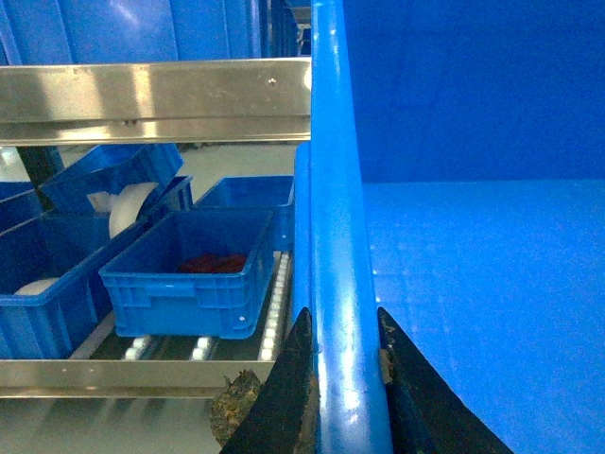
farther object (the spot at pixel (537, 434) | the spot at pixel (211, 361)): The spot at pixel (211, 361)
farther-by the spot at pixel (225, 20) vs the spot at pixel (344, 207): 36.5 cm
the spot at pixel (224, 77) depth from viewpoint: 46.8 cm
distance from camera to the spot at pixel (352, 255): 10.3 cm
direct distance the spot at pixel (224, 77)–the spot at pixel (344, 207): 41.9 cm
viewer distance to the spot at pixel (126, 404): 96.1 cm
